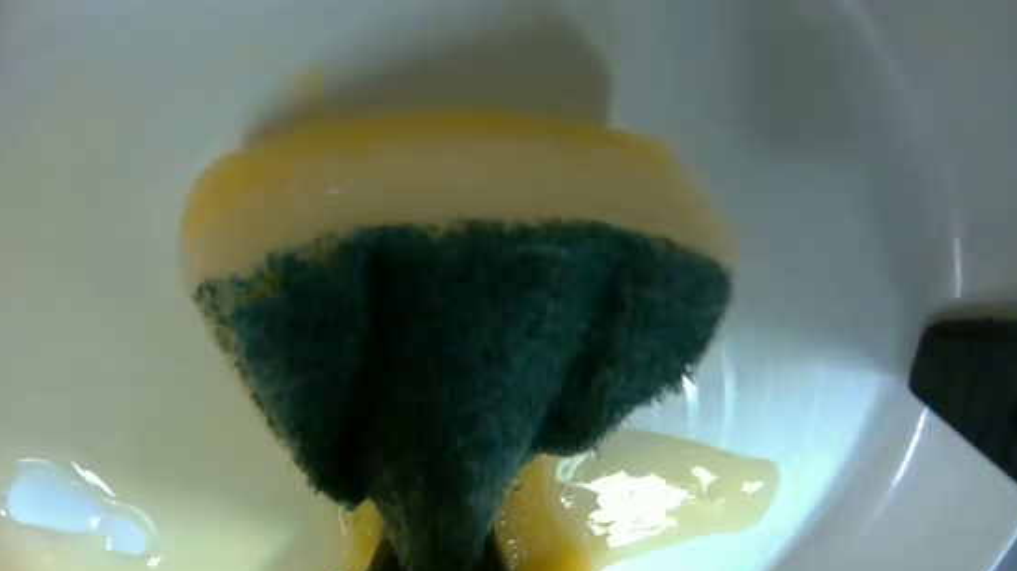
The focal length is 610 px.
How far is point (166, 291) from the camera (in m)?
0.081
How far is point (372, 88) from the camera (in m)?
0.075
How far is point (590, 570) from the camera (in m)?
0.119
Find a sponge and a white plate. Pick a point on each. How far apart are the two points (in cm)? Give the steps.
Sponge: pixel (456, 266), depth ≈ 7.3 cm
White plate: pixel (43, 118), depth ≈ 6.9 cm
Gap in the image plane ≈ 5.1 cm
Depth gap = 7.3 - 6.9 = 0.4 cm
Distance = √(gap in the image plane² + depth gap²) = √(5.1² + 0.4²) = 5.1 cm
